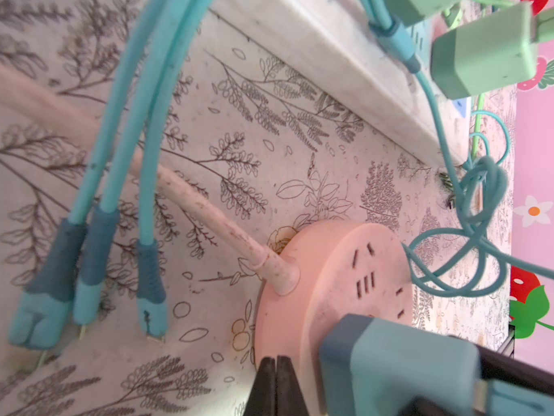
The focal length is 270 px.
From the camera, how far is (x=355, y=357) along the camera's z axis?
0.089m

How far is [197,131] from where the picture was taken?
4.07 inches

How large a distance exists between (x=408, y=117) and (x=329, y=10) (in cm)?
8.3

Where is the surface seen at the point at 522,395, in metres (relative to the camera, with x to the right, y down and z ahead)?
(0.065, 0.046, 0.071)

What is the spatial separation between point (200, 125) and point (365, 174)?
0.390 feet

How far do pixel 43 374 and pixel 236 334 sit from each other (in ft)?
0.209

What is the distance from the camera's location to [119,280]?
8.6 cm

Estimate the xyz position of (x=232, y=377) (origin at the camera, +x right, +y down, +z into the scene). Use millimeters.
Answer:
(-19, 68, 114)

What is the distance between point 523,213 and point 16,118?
2.640ft

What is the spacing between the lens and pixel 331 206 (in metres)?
0.158

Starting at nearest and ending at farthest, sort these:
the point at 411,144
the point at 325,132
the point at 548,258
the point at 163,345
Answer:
the point at 163,345
the point at 325,132
the point at 411,144
the point at 548,258

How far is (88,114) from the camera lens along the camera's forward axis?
0.265 feet

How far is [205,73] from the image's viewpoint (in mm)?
106

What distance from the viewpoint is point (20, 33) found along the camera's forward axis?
71 mm

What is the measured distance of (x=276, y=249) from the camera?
13.0 cm

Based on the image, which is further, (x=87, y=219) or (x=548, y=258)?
(x=548, y=258)

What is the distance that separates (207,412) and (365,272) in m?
0.088

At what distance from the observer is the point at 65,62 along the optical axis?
77 mm

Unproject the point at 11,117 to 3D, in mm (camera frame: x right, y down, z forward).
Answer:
(-68, -22, 70)

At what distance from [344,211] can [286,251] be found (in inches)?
2.24

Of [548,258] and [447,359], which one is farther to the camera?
[548,258]

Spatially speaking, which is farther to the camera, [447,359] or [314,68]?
[314,68]

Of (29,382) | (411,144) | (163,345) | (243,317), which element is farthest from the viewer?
(411,144)
